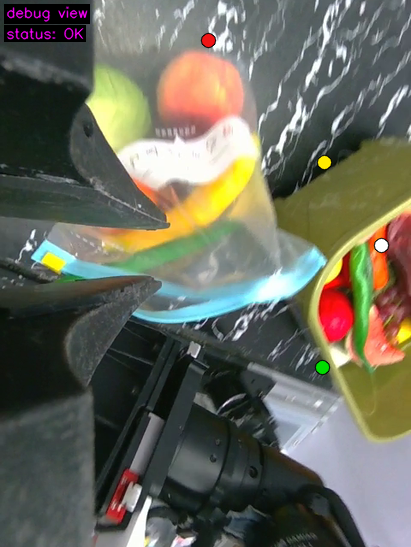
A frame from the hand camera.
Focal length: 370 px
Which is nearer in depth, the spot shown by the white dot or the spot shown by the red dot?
The spot shown by the red dot.
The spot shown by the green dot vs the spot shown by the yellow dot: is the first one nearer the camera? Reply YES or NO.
NO.
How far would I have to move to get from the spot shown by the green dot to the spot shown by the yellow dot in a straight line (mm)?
388 mm.
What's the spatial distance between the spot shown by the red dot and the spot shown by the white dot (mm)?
349 mm.
